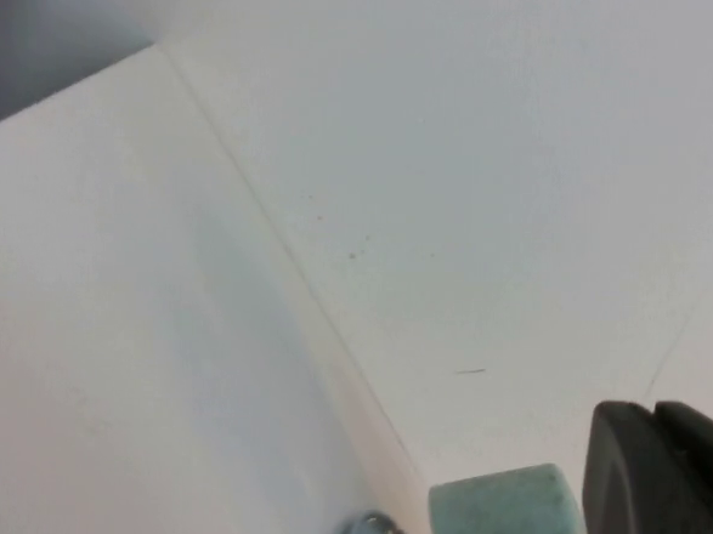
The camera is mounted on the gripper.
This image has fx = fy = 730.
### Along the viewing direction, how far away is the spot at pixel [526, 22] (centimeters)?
Depth: 53.1 cm.

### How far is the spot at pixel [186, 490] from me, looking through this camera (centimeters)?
The camera is 37.9 cm from the spot at pixel [186, 490].

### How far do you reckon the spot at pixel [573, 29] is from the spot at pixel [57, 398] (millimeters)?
roughly 419 mm

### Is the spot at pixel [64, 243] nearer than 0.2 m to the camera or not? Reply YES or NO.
NO

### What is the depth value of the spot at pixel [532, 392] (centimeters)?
Looks like 64.8 cm.

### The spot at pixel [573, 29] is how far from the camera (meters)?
0.528 m, roughly.

